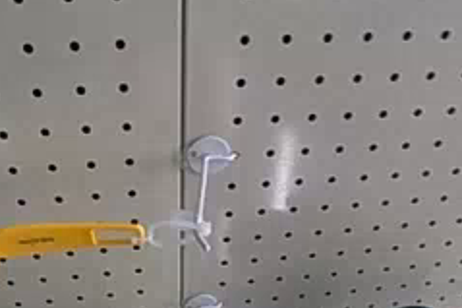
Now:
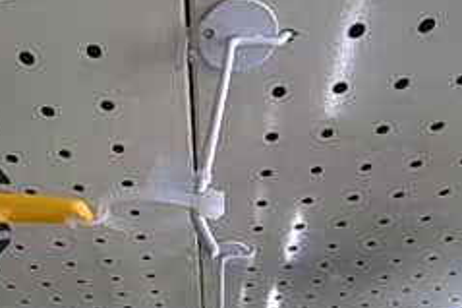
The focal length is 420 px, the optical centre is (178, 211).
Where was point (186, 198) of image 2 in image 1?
[193, 223]
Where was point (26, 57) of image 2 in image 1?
[91, 164]
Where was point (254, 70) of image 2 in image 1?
[218, 173]
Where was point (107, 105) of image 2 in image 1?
[132, 193]
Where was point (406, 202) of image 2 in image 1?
[318, 261]
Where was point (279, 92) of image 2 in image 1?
[232, 186]
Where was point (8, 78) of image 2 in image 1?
[78, 175]
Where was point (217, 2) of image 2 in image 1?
[197, 138]
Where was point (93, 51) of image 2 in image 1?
[129, 161]
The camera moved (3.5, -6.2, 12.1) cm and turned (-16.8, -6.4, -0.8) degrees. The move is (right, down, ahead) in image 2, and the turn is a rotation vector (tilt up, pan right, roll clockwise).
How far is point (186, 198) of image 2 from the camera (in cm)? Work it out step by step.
Same point in image 1: (193, 223)
Lens distortion: small
Corrected for the turn = (193, 223) rotated by (16.8, 6.4, 0.8) degrees = (243, 97)
Shift in y = 97 − 198 = -101 px
Pixels from centre = 97 − 211 = -114 px
Depth = (focal length × move down − pixels from centre × move ahead) ÷ shift = (420 × (-6.2) − (-114) × 12.1) ÷ (-101) = (-2604 − (-1379.4)) ÷ (-101) = -1224.6 ÷ (-101) = 12.1 cm
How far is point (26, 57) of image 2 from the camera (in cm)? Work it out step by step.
Same point in image 1: (91, 164)
Lens distortion: small
Corrected for the turn = (91, 164) rotated by (16.8, 6.4, 0.8) degrees = (136, 32)
Shift in x = 136 − 26 = 110 px
Pixels from centre = 136 − 178 = -42 px
Depth = (focal length × move right − pixels from centre × move ahead) ÷ shift = (420 × 3.5 − (-42) × 12.1) ÷ 110 = (1470 − (-508.2)) ÷ 110 = 1978.2 ÷ 110 = 18.0 cm
